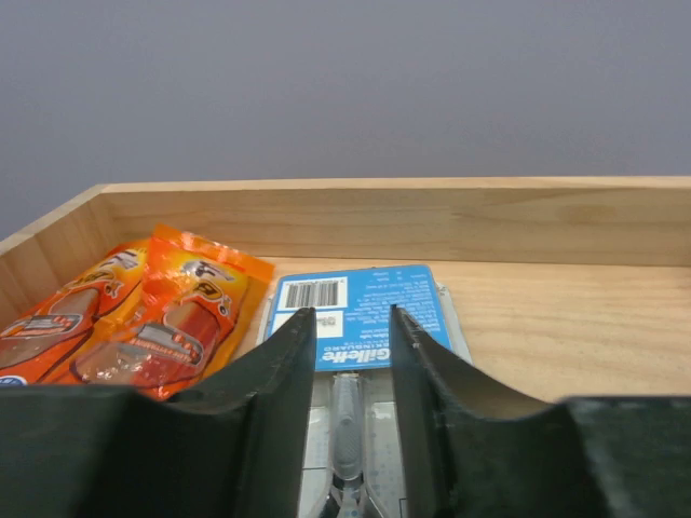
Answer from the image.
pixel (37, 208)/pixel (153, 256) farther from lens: pixel (37, 208)
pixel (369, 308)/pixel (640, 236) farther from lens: pixel (640, 236)
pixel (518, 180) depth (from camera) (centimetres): 23.6
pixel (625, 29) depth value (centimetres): 24.2
